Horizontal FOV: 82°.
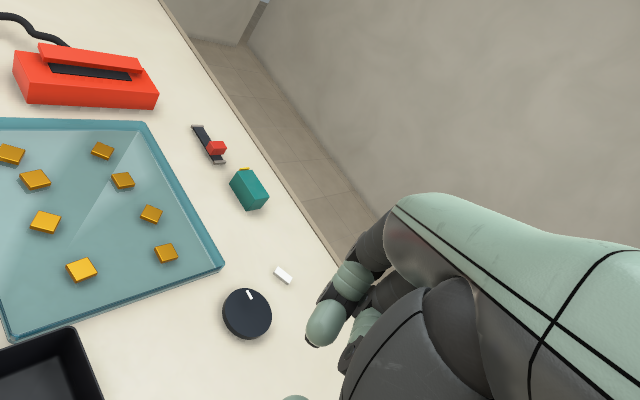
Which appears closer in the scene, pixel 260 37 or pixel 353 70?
pixel 353 70

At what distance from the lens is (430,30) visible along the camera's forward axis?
7.519 ft

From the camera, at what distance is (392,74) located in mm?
2486

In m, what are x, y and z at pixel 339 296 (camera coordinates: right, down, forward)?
(0.011, 0.052, 0.199)

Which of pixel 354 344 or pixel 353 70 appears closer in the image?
pixel 354 344

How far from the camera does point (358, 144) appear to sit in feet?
8.941

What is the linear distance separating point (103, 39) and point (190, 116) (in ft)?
1.013

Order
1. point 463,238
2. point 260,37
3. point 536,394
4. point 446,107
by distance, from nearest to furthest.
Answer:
point 536,394 < point 463,238 < point 446,107 < point 260,37

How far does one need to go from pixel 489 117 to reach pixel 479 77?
24.1cm

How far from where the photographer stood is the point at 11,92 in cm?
72.9

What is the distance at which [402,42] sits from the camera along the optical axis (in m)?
2.412

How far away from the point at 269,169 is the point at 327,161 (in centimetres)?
178.4

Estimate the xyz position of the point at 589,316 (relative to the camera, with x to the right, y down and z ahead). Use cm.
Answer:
(4.5, 2.0, 6.2)

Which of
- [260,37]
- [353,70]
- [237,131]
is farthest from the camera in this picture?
[260,37]

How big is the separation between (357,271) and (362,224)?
2383mm

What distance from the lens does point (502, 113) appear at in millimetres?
2111

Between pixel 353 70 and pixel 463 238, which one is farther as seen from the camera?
pixel 353 70

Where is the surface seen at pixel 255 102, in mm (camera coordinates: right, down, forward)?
(-480, -726, 2749)

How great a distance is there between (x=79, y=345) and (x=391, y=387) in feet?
1.645

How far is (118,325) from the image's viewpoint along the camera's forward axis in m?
0.580

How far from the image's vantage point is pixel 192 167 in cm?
89.0

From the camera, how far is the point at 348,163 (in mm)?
2803

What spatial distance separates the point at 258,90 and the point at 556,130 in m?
2.030
